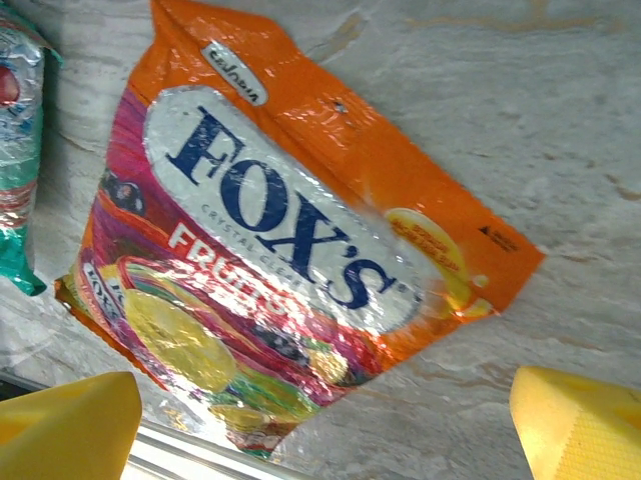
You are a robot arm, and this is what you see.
Prompt: Fingertips to the red-orange snack packet @ (276, 250), what's the distance? Roughly is fine.
Response: 4 centimeters

Prompt: Please estimate the fingertips' distance from the teal packet @ (23, 47). Roughly is fine.
Response: 16 centimeters

